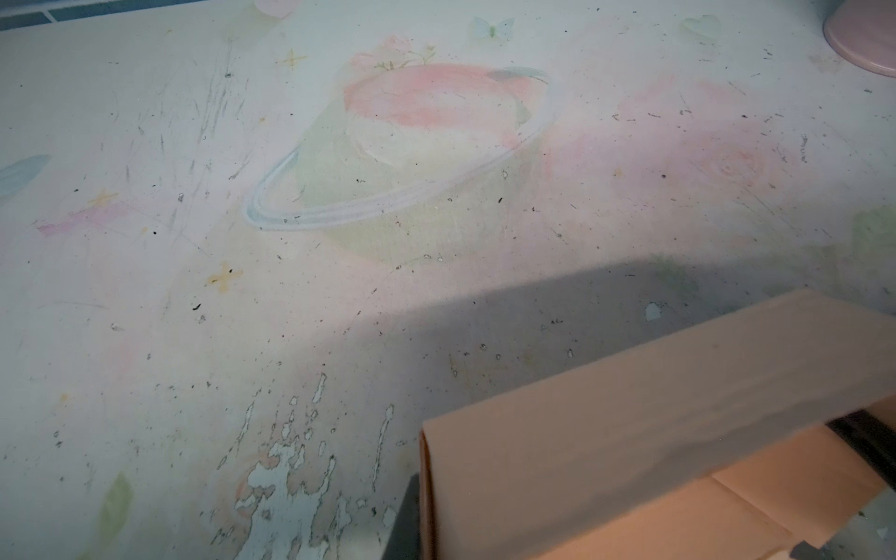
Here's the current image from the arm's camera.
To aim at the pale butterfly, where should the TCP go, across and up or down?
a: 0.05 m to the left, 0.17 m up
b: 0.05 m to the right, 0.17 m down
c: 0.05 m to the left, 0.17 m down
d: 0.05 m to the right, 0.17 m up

d

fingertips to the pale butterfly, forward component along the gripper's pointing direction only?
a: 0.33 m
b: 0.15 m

a

